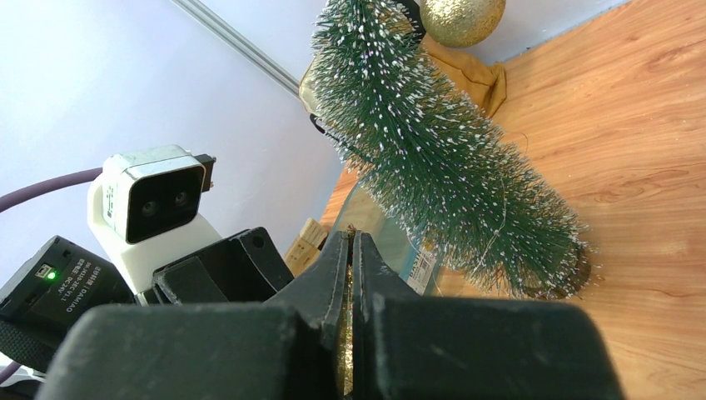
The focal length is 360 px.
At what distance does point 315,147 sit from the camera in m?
1.063

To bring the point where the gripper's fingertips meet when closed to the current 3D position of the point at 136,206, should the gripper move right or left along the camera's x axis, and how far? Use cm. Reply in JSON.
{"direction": "left", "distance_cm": 9.5}

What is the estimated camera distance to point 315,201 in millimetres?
1036

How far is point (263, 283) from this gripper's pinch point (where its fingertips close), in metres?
0.065

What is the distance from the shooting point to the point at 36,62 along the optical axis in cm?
73.6

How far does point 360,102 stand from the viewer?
0.199 metres

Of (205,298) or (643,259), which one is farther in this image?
(643,259)

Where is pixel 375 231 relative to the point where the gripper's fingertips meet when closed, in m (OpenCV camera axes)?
(0.058, 0.049, 0.575)

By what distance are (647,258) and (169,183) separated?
41.2 cm

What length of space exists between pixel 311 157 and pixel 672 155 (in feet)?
2.681

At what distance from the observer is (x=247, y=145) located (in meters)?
0.952

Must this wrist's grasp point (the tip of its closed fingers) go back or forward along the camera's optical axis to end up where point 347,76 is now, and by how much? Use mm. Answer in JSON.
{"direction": "forward", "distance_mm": 44}

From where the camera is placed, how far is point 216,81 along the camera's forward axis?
93.3 centimetres

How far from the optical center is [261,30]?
0.914m

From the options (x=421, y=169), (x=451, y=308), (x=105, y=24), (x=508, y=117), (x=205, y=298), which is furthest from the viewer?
(x=105, y=24)

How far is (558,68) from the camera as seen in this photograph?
568mm

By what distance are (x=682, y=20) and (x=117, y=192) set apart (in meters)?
0.632

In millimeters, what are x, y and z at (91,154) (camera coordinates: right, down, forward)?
(-558, -94, 764)

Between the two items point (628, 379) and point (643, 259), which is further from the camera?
point (643, 259)

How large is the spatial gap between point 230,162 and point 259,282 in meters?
0.786

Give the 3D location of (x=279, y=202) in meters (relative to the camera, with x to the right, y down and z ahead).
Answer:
(-0.191, 0.011, 0.976)

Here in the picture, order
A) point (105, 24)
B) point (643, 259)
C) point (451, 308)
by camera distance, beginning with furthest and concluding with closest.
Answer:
point (105, 24) → point (643, 259) → point (451, 308)

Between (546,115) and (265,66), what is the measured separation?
745 mm

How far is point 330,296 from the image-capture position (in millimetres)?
82

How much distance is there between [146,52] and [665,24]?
987mm

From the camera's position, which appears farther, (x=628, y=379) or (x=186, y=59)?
(x=186, y=59)

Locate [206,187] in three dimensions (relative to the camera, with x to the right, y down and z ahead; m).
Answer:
(-0.081, -0.006, 0.202)
